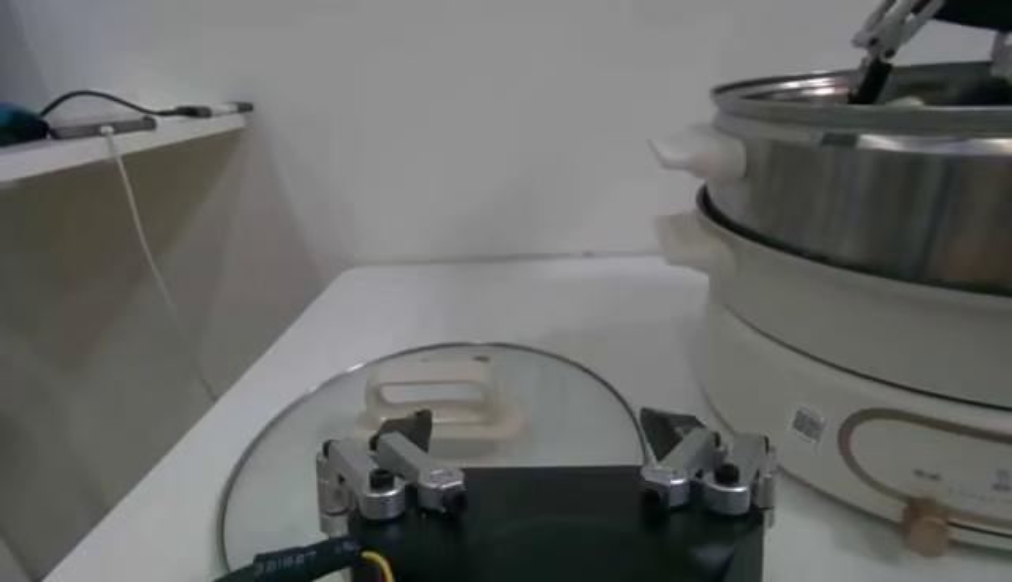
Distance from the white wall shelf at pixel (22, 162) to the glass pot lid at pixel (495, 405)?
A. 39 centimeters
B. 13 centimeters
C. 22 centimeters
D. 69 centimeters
A. 39 centimeters
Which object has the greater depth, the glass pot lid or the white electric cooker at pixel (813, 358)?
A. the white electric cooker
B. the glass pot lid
B. the glass pot lid
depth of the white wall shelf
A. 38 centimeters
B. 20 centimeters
A. 38 centimeters
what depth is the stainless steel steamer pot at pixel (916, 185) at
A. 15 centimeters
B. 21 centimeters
B. 21 centimeters
